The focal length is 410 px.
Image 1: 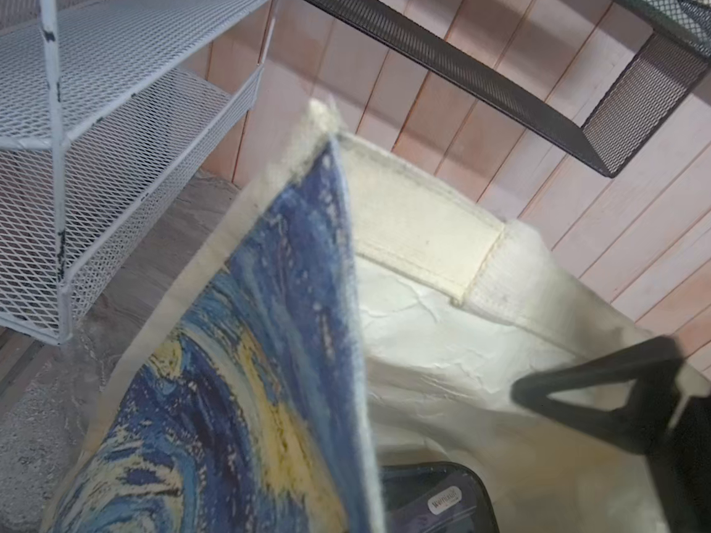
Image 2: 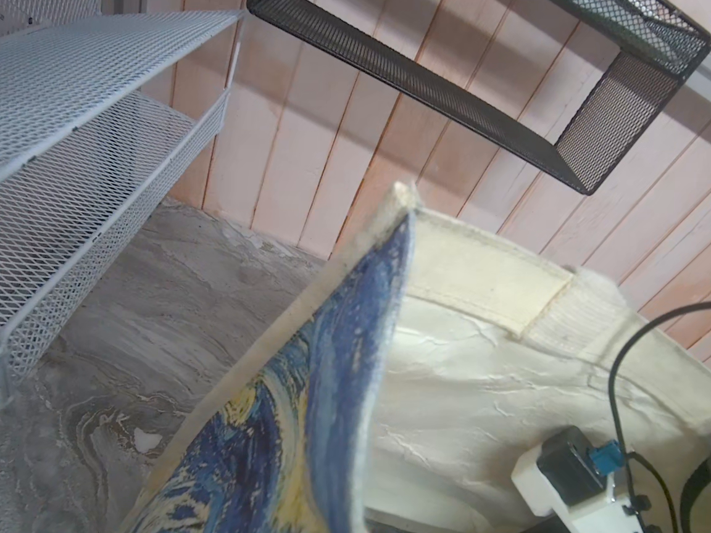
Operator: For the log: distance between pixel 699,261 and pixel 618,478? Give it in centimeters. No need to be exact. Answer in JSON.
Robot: {"result_cm": 52}
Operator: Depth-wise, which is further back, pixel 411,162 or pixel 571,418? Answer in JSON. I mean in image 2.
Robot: {"result": "pixel 411,162"}
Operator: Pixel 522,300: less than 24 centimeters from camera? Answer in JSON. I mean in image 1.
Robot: {"result": true}
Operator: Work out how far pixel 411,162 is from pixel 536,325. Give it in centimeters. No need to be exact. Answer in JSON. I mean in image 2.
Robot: {"result_cm": 38}
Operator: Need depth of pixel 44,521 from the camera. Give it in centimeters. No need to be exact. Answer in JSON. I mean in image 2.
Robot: {"result_cm": 26}
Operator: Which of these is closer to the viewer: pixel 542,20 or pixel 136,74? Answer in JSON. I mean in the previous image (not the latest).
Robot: {"result": "pixel 136,74"}
